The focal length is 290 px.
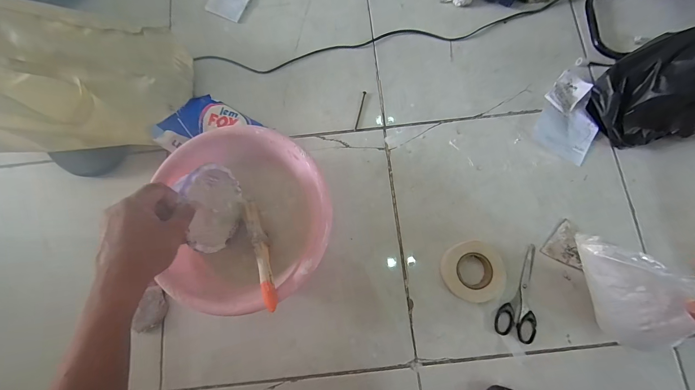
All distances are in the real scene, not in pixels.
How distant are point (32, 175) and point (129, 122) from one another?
0.268m

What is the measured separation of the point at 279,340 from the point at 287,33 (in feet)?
1.839

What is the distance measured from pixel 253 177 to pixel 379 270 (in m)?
0.268

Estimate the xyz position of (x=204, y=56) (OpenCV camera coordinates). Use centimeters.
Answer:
(-26.9, -26.2, 55.3)

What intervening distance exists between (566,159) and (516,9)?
1.014ft

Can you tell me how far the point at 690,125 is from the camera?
18.71 inches

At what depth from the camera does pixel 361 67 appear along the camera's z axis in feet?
1.846

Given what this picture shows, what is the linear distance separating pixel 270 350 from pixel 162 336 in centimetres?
17.9

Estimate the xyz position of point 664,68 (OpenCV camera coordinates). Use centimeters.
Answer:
(47.2, -18.9, 43.6)

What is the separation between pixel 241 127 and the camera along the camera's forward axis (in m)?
0.453

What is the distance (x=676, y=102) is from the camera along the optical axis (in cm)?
43.6

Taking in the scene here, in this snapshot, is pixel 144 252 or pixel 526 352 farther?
pixel 526 352

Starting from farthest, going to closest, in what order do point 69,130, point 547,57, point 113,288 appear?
point 547,57
point 69,130
point 113,288

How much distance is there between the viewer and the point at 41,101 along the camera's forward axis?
1.433 ft

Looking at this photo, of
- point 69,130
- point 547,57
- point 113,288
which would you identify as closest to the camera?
point 113,288

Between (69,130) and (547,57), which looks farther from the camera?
(547,57)

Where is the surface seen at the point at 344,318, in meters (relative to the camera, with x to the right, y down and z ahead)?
(-0.005, 0.202, 0.477)

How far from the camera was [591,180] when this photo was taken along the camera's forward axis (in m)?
0.515

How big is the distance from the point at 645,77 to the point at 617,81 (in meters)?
0.032

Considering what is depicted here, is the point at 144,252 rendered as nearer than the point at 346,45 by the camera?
Yes

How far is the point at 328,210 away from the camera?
43.6cm

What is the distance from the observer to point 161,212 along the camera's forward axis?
0.361 m

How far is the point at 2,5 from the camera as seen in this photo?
1.368 ft
